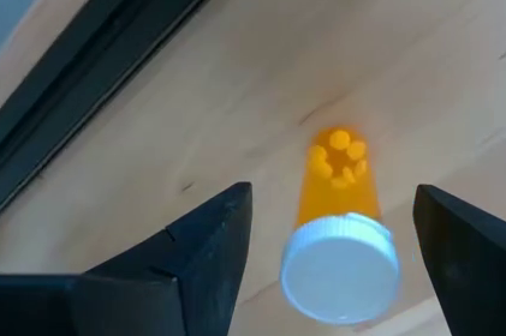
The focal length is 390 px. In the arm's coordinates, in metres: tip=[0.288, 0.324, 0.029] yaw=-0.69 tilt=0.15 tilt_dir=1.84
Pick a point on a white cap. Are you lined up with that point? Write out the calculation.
White cap: pixel (340, 274)
Spot straight below the gripper: (336, 202)
Error right in the image ≈ 0.002 m
Error up in the image ≈ -0.007 m
Image right, in the arm's axes = (cos(yaw), sin(yaw)) = (cos(-0.69), sin(-0.69)) = (0.771, -0.637)
Image up, in the arm's axes = (-sin(yaw), cos(yaw)) = (0.637, 0.771)
Move = error right × image right + error up × image up = 0.002 × (0.771, -0.637) + (-0.007) × (0.637, 0.771) = (-0.003, -0.007) m
Target = tip + move = (0.288, 0.324) + (-0.003, -0.007) = (0.285, 0.317) m
Distance to move = √((-0.003)² + (-0.007)²) = 0.008 m
Lined up (within 0.02 m)? 0.008 < 0.02, so yes
